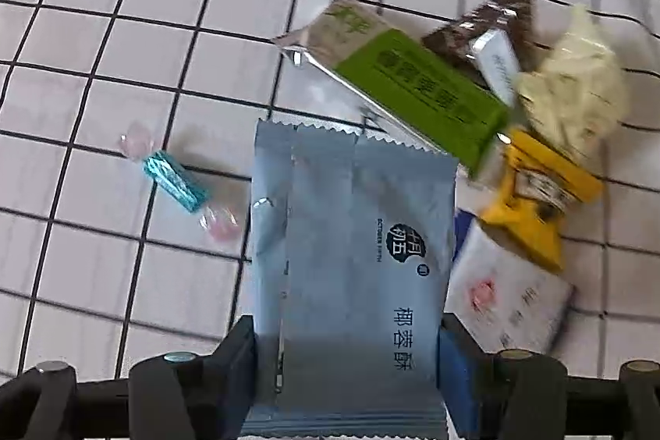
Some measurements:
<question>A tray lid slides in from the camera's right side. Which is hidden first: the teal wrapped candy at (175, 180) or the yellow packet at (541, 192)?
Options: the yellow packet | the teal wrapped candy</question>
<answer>the yellow packet</answer>
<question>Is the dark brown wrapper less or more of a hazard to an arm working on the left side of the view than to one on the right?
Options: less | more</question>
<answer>less</answer>
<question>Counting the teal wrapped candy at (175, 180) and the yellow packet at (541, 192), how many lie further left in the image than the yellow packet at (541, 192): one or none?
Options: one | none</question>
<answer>one</answer>
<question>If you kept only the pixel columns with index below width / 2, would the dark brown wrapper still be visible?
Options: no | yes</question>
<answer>no</answer>
